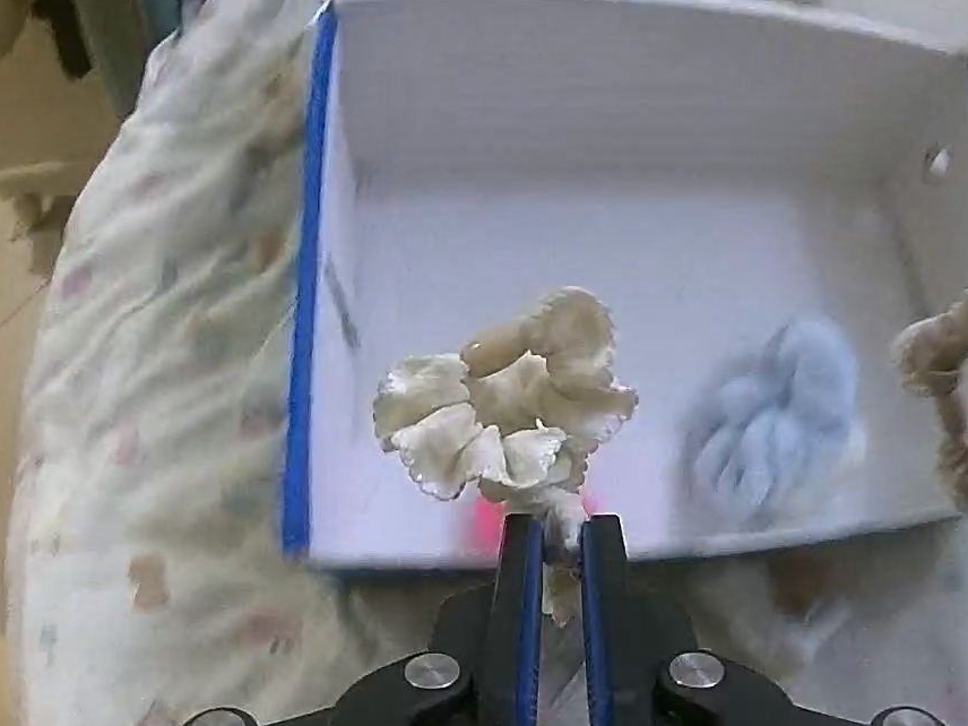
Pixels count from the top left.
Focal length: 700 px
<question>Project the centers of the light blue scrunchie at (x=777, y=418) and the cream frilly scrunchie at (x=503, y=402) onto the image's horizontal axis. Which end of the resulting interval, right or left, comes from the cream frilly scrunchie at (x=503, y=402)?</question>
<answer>left</answer>
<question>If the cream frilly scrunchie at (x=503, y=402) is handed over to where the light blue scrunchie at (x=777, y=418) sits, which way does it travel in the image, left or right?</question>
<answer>right</answer>
